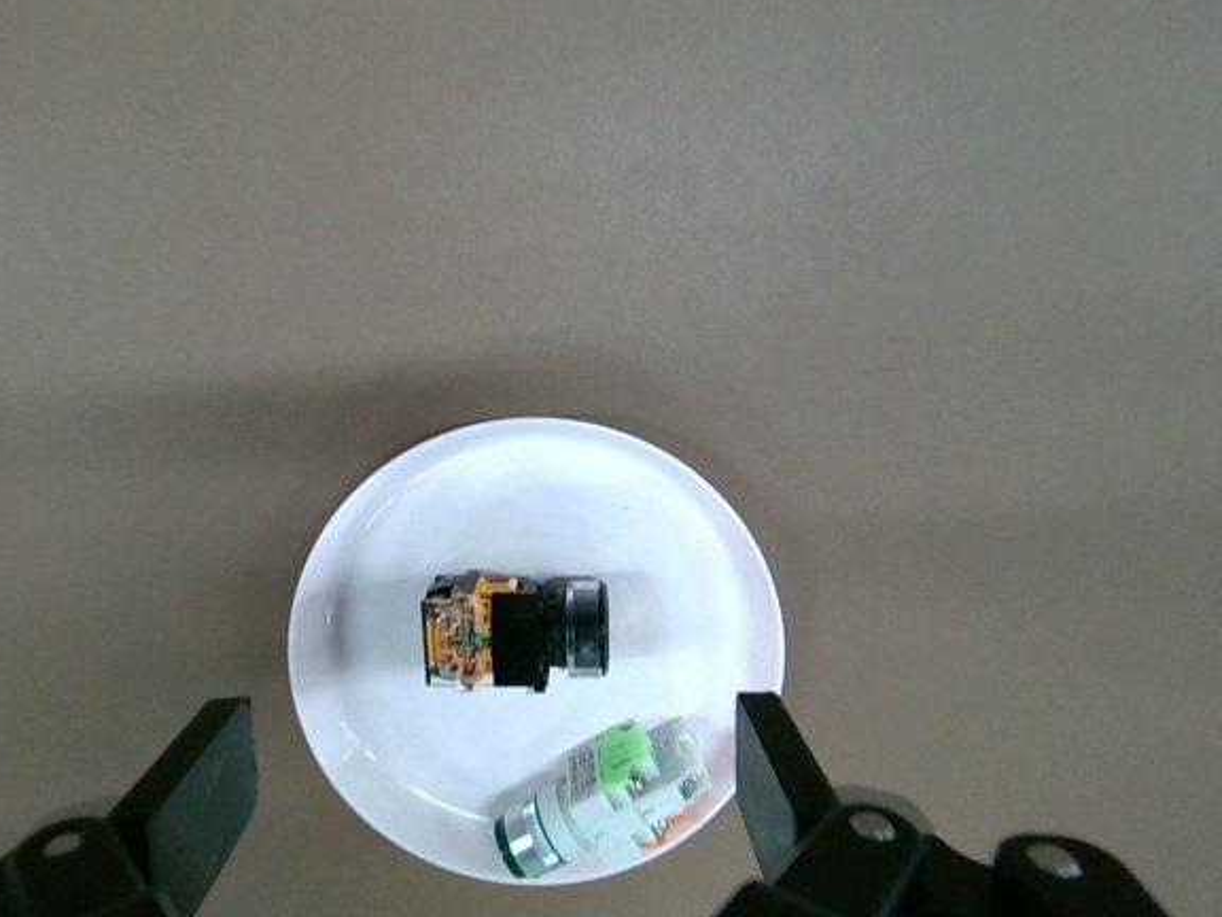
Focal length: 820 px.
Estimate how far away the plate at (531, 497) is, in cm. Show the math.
Actual span: about 18.3 cm
Edge pixels: (435, 865), (628, 435)
Span in the image = sqrt((628 - 435)^2 + (865 - 435)^2) = 471 px
Distance = focal length * actual span / span in the image = 820 * 18.3 / 471 = 31.9 cm
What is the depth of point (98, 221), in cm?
30.1
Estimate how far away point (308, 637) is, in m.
0.311
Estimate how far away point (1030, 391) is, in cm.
30.9
